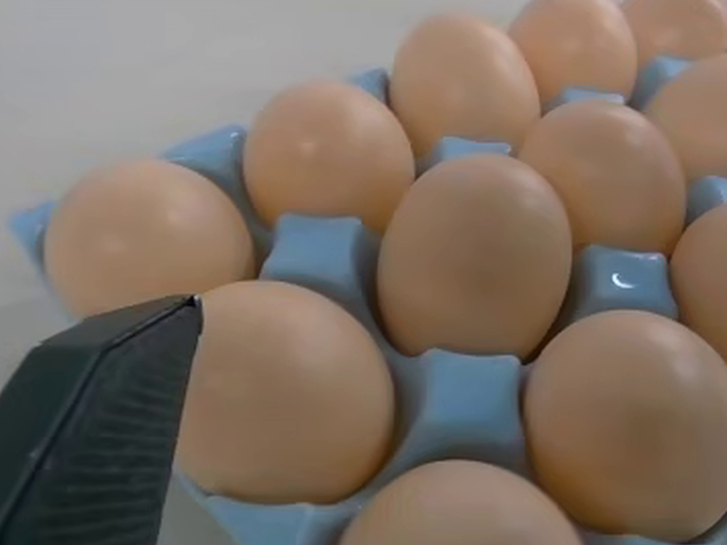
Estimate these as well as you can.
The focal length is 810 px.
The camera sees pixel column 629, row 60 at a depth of 218 mm.
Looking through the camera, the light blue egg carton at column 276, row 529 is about 124 mm away.
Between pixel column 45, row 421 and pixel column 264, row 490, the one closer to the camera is pixel column 45, row 421.
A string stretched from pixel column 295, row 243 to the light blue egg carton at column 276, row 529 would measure 59 mm.
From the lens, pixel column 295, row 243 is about 162 mm away.
